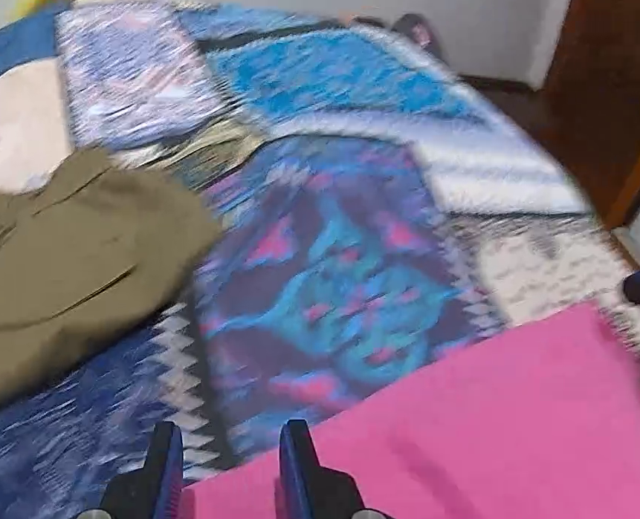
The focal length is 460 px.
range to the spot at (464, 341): 274mm
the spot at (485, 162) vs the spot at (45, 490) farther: The spot at (485, 162)
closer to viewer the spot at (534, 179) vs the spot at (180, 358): The spot at (180, 358)
